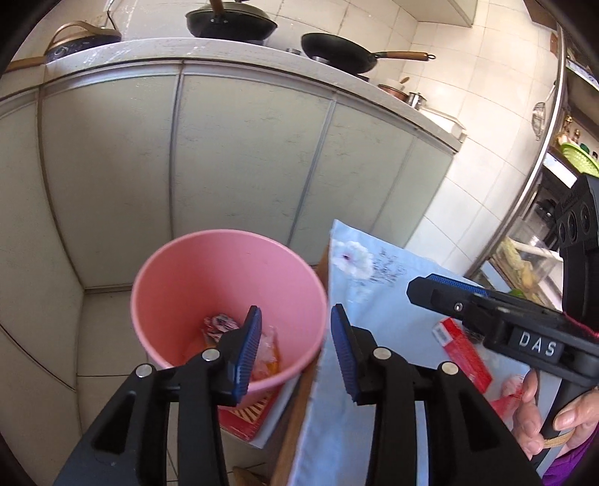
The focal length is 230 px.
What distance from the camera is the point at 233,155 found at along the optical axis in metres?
0.52

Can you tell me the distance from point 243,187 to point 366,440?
1.992ft

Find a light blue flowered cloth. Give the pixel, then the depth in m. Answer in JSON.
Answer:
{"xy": [374, 299], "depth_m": 0.307}

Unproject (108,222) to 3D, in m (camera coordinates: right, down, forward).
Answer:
(-0.513, -0.084, 0.464)

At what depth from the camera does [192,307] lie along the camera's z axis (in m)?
0.34

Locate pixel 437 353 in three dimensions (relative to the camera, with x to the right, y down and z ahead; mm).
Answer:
(196, 141, 259)

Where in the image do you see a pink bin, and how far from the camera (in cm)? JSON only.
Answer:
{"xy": [224, 269], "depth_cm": 34.4}

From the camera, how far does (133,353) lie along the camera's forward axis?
516 mm

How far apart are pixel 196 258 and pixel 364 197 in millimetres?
684

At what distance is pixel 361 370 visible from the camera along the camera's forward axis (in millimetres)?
72

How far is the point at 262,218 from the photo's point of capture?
2.304 feet

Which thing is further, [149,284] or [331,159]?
[331,159]

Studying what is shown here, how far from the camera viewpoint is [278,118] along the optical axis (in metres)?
0.50

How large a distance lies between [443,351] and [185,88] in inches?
26.68

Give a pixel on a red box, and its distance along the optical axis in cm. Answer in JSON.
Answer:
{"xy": [464, 351], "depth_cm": 24.2}

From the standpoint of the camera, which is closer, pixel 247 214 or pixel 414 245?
pixel 247 214

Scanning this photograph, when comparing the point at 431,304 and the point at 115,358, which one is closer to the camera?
the point at 431,304

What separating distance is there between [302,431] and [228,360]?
13.4 centimetres

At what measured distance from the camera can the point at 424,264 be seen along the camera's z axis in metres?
0.40

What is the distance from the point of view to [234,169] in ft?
1.80
